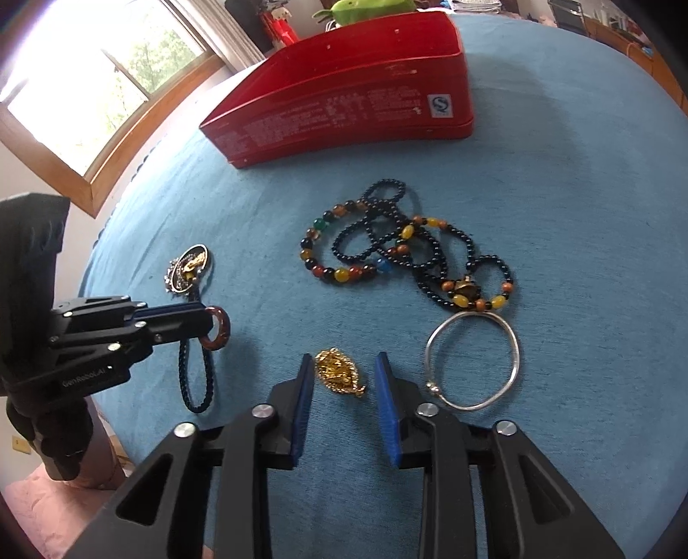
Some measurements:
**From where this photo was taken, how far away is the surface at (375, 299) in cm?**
14.1 centimeters.

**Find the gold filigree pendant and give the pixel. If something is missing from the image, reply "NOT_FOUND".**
(338, 372)

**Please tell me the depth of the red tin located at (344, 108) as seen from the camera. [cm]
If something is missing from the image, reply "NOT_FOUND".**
15.9 centimeters.

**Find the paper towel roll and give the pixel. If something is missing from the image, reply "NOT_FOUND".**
NOT_FOUND

